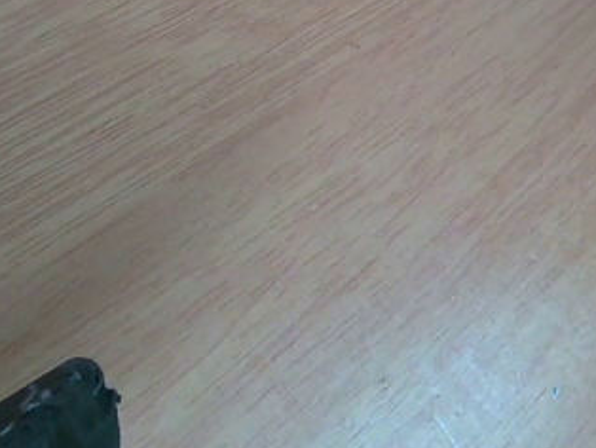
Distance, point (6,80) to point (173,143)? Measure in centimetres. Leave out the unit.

3.6

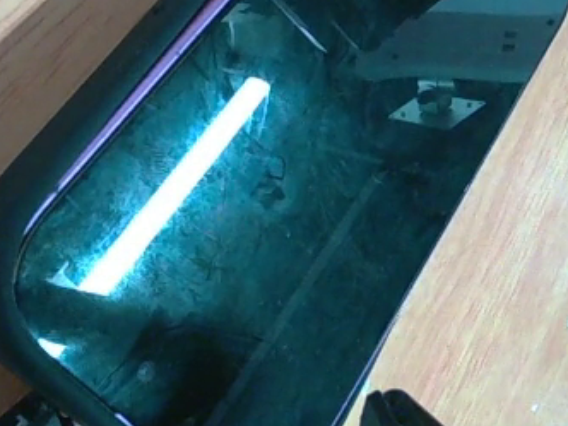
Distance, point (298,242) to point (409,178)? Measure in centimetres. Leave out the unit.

3.3

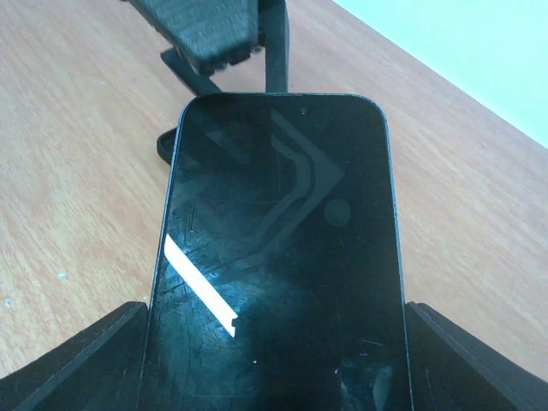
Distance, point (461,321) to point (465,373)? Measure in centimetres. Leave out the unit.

22.8

